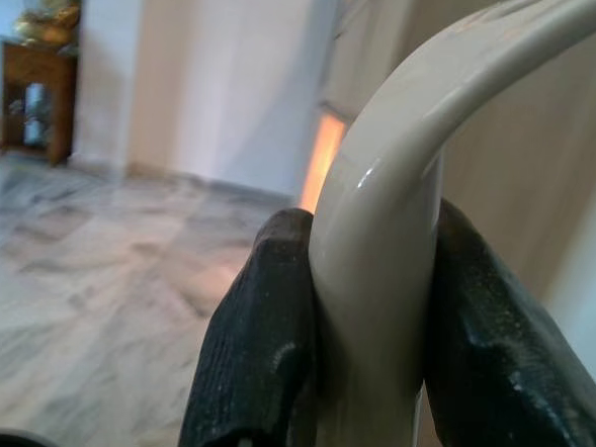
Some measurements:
What's the range from the camera to point 588,171 (mm)?
=> Maybe 822 millimeters.
Checking: how far is point 403,437 from my camera right now (mm)?
=> I'd say 77 millimeters.
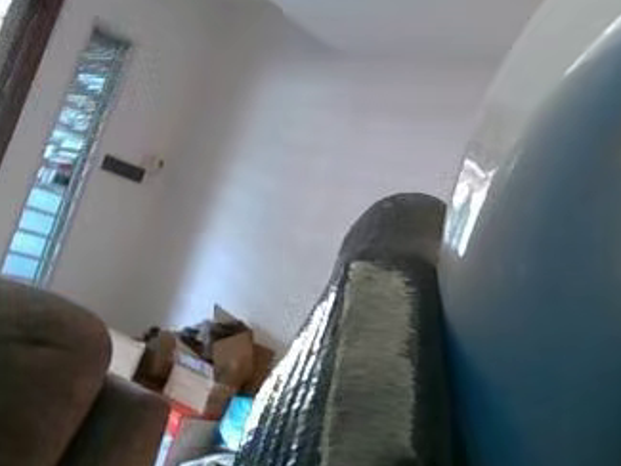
What's the range from the camera to the grey handle located at 558,319 (mm)?
=> Maybe 62 millimeters.
Checking: how far is point 583,134 from my camera right now (mm)?
=> I'd say 58 millimeters.
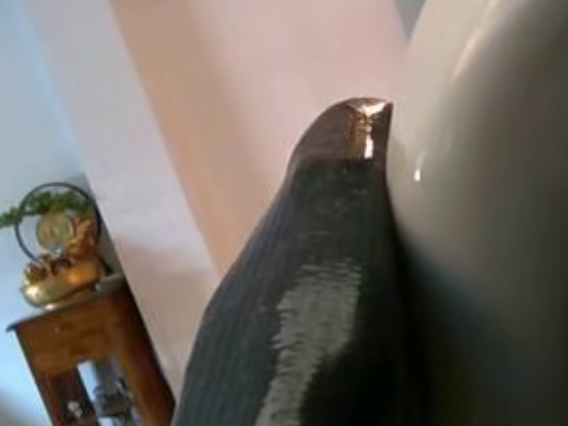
What's the range from the camera to point 536,317 (mm)?
=> Maybe 67 millimeters.
Checking: how far is point 405,169 from my camera right now (mm)?
=> I'd say 66 millimeters.
